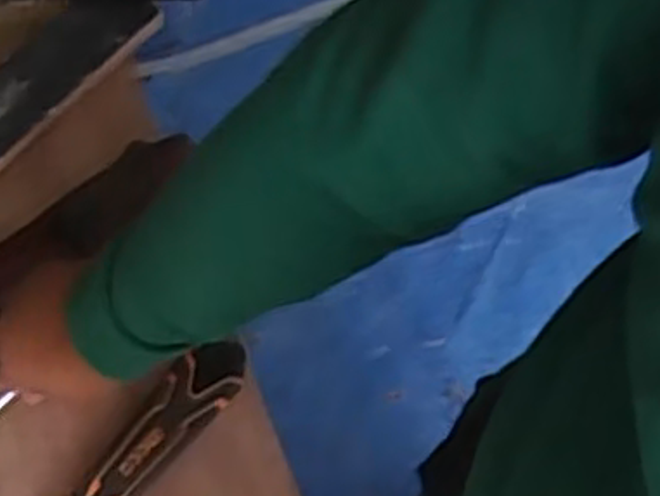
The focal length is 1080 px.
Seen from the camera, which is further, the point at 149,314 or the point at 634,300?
the point at 149,314

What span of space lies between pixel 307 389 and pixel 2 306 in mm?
712

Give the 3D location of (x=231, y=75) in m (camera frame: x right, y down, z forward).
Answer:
(-0.137, -0.238, 1.485)

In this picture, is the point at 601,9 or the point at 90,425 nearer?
the point at 601,9

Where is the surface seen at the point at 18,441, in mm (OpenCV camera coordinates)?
(-211, 131, 717)

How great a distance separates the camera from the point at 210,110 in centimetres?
149.4

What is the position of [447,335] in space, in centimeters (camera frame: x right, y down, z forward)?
(14.9, 11.1, 137.5)

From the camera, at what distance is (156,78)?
1471mm

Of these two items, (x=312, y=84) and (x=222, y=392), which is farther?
(x=222, y=392)

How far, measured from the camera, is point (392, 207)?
1.352 ft

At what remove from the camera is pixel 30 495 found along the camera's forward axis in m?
0.71

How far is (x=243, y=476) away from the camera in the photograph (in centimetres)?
72.4

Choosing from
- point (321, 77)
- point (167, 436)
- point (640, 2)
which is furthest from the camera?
point (167, 436)

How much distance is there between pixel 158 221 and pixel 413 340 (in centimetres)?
86.3

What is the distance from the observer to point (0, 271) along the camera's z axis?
71.4 cm

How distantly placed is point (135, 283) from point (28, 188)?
263 mm

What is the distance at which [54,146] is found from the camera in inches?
31.31

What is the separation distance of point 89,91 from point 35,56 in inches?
1.81

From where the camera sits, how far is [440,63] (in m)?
0.34

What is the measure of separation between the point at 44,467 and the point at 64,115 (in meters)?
0.26

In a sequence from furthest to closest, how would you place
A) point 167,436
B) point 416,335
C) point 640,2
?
point 416,335, point 167,436, point 640,2

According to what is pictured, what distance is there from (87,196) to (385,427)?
751 mm

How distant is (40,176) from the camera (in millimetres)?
797
